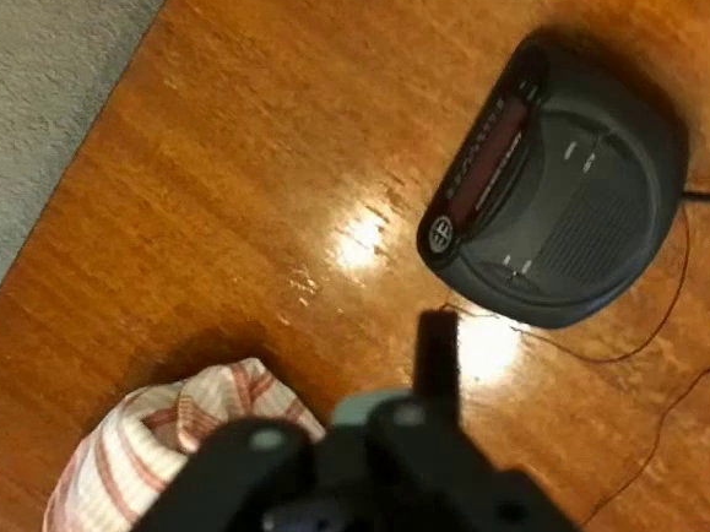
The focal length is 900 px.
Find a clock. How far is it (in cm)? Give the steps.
Location: (572, 195)
Edges: (495, 312), (627, 76)
Size in pixels = sqrt((627 - 495)**2 + (312 - 76)**2) = 270 px
Real size ~ 13.4 cm
Distance from the camera = focal length * real size / size in pixels = 900 * 13.4 / 270 = 44.7 cm
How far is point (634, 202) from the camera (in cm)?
42.1
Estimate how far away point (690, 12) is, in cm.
43.1
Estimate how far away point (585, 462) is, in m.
0.526
